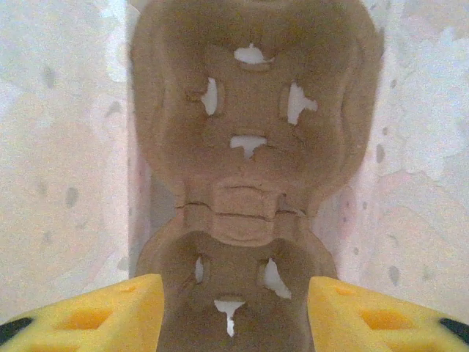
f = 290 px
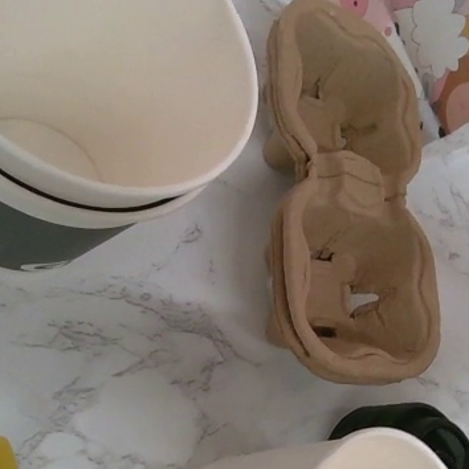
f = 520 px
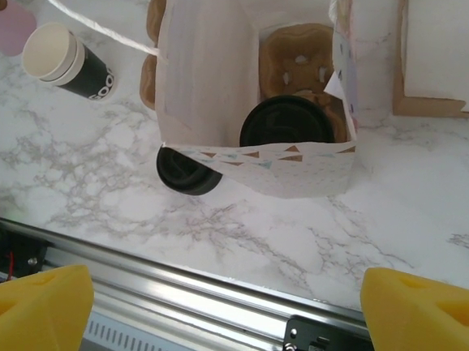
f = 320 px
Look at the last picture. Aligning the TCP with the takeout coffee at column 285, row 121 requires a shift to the right.
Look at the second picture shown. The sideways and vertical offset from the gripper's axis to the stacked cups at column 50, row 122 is 9.9 cm to the left and 3.3 cm up.
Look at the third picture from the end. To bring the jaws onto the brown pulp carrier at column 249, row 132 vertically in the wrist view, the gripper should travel 2.5 cm up.
